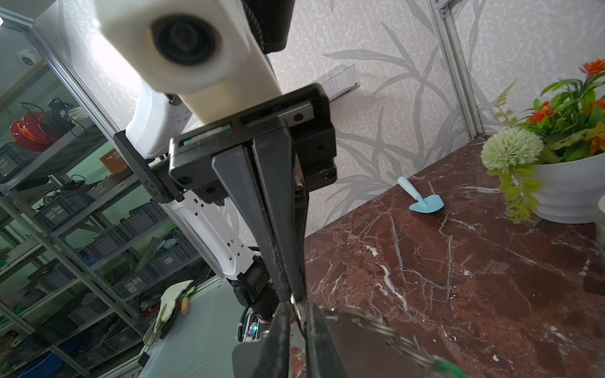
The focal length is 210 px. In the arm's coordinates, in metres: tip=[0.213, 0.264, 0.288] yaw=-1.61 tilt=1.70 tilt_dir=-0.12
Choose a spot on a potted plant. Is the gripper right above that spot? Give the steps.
Potted plant: pixel (545, 156)
Where the gripper would land: (292, 312)
Offset right in the picture ≈ 0.328 m
Offset up in the picture ≈ 0.222 m
Picture right, in the arm's axes = (cos(yaw), sin(yaw)) = (cos(-1.61), sin(-1.61)) = (-0.039, -0.999)
Picture up, in the arm's axes = (-sin(yaw), cos(yaw)) = (0.999, -0.039)
Move = offset right × picture right + offset up × picture up = 0.328 × (-0.039, -0.999) + 0.222 × (0.999, -0.039) = (0.209, -0.336) m
Goal = tip + move = (0.213, 0.264) + (0.209, -0.336) = (0.422, -0.072) m
Distance to move = √(0.209² + (-0.336)²) = 0.396 m
Lined up (within 0.02 m)? 0.396 ≥ 0.02, so no
